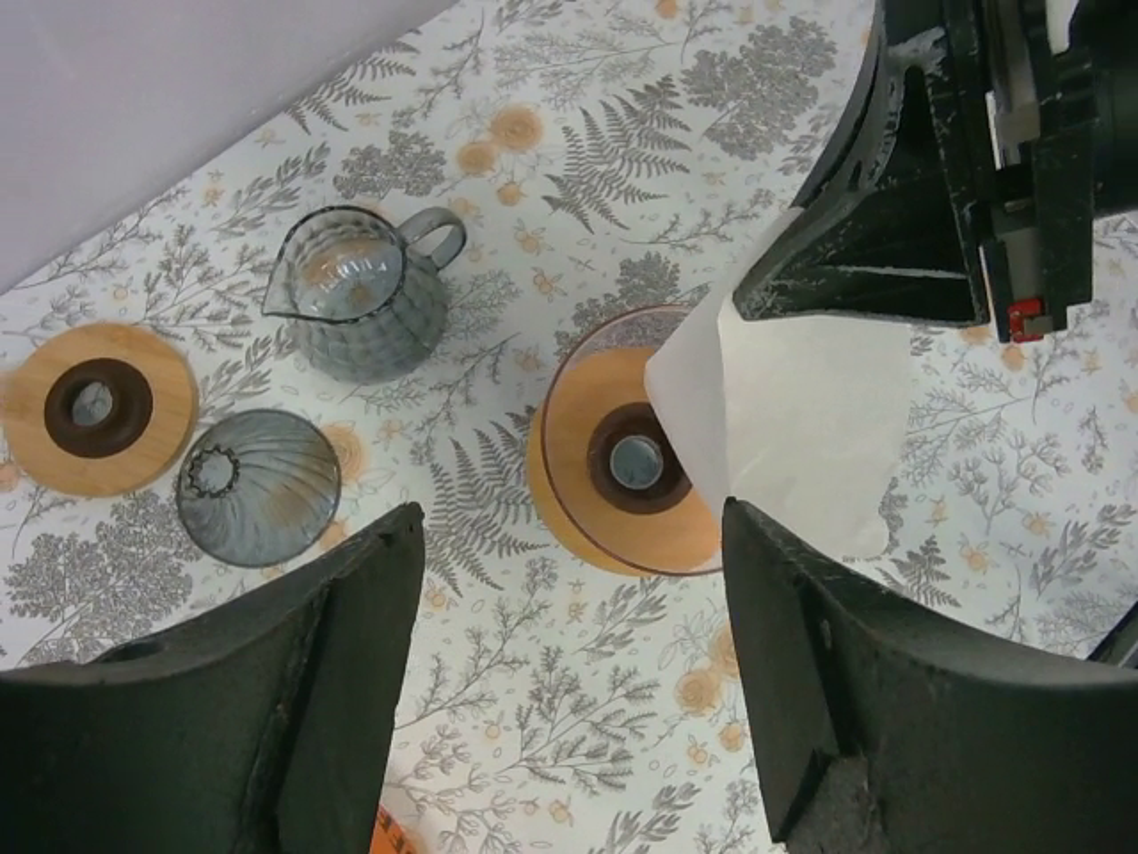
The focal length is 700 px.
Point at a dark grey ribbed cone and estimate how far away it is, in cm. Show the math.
Location: (258, 484)
Opposite edges: (257, 410), (257, 566)
Span in pixels = 566 - 410 = 156 px
Real span: about 10.8 cm
Distance = focal length * real span / span in pixels = 700 * 10.8 / 156 = 48.5 cm
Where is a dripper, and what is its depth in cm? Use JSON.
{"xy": [596, 516], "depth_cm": 35.3}
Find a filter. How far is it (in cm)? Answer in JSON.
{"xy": [801, 418], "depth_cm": 24.0}
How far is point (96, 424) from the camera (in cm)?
45.8
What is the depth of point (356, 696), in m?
0.10
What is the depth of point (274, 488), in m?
0.48
